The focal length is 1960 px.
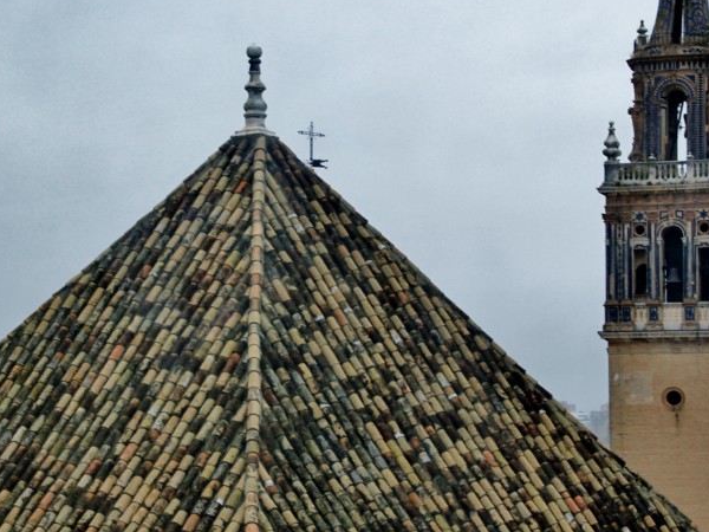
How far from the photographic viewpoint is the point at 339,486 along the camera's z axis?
1033 cm

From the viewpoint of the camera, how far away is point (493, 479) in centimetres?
1125

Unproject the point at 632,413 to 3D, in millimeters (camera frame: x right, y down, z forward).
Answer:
(9678, 5117, 68420)

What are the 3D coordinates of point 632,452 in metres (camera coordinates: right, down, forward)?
(9.64, 6.45, 68.17)

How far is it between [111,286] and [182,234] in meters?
0.54

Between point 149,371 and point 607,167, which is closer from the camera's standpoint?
point 149,371

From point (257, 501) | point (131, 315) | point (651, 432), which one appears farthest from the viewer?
point (651, 432)

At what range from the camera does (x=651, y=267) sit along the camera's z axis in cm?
6798

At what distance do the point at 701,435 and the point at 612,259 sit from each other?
682cm

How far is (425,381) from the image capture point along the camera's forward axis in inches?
458

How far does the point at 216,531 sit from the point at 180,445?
2.64 ft

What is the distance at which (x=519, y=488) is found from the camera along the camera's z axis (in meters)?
11.3

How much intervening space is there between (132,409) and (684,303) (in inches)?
2313

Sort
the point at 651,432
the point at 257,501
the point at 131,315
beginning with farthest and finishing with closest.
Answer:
the point at 651,432
the point at 131,315
the point at 257,501

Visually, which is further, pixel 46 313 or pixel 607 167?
pixel 607 167

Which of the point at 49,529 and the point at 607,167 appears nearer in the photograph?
the point at 49,529

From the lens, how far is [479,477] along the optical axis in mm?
11181

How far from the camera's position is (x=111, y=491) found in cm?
1041

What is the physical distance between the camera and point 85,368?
11.5m

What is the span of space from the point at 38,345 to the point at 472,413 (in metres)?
2.67

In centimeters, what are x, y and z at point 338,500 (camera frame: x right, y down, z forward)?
(-8, 122, 1023)

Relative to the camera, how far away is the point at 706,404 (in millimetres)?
67945

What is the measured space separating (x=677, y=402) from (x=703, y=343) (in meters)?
2.25
